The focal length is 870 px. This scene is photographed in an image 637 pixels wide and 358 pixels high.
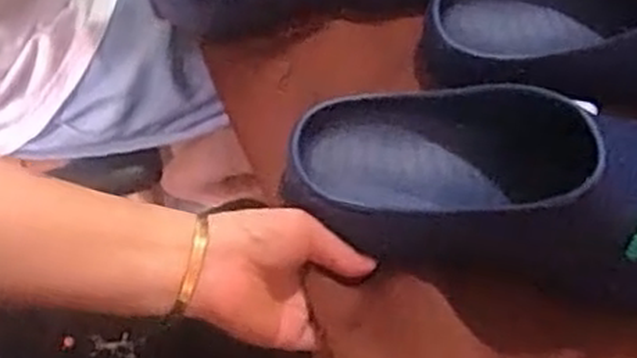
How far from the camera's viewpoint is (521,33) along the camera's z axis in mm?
595

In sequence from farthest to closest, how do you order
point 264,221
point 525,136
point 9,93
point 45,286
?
point 9,93 → point 525,136 → point 264,221 → point 45,286

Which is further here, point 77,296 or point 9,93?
point 9,93

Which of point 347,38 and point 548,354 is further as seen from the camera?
point 347,38

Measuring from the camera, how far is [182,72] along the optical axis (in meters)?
0.76

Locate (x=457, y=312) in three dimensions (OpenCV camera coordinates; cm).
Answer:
(8.1, 7.8, 52.1)

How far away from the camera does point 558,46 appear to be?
0.57m

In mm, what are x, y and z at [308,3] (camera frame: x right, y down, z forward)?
(-7, -125, 615)

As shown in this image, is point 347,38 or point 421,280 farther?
point 347,38

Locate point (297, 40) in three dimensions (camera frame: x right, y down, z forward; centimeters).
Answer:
(-1.5, -9.9, 61.9)

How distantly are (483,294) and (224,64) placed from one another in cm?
23.5

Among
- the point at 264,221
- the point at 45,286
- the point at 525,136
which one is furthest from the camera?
the point at 525,136

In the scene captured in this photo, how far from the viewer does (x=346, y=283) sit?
0.51 meters

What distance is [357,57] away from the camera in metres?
0.63

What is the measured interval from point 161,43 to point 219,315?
0.34 m

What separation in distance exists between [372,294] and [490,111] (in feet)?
0.44

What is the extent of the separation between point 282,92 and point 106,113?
204 millimetres

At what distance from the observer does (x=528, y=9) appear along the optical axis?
61.8 cm

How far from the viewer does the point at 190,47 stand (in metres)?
0.75

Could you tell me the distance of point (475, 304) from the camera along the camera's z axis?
20.64 inches

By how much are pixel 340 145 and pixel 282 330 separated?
0.393ft

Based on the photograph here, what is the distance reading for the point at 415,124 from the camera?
1.784 feet

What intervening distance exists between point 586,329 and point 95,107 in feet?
1.44
